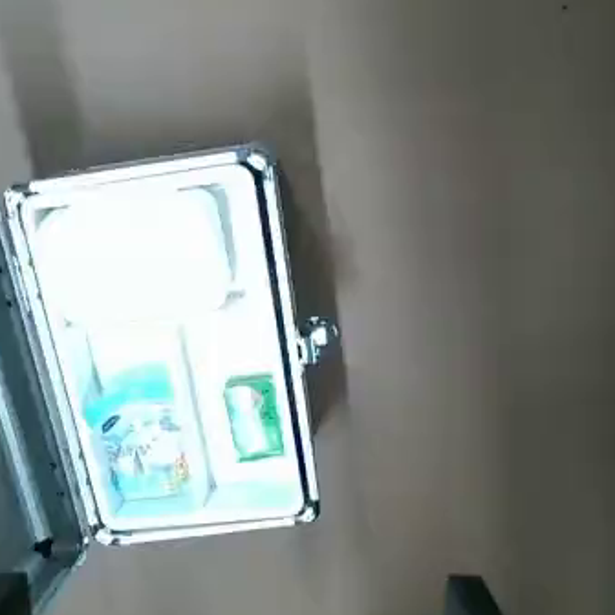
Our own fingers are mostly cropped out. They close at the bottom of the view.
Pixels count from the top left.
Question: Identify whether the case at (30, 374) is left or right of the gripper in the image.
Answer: Left

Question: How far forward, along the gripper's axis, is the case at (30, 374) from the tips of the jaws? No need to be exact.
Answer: 0.31 meters

